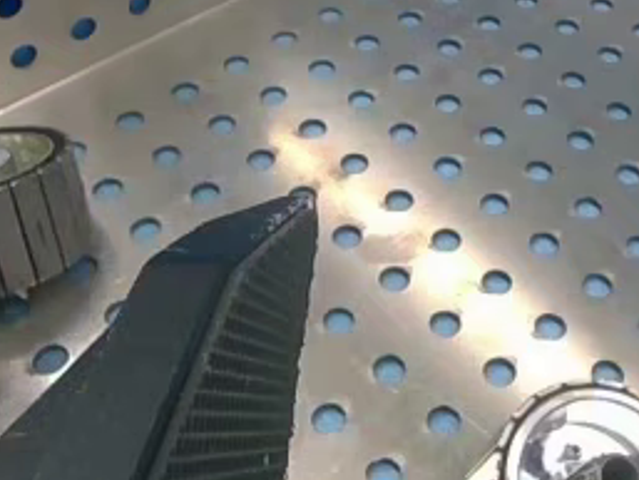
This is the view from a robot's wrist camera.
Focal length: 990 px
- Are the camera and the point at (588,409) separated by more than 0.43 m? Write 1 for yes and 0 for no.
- 0
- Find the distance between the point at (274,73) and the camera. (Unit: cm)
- roughly 26.7 cm
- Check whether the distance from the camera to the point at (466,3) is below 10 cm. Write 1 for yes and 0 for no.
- 0
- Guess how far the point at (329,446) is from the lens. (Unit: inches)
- roughly 8.0 in
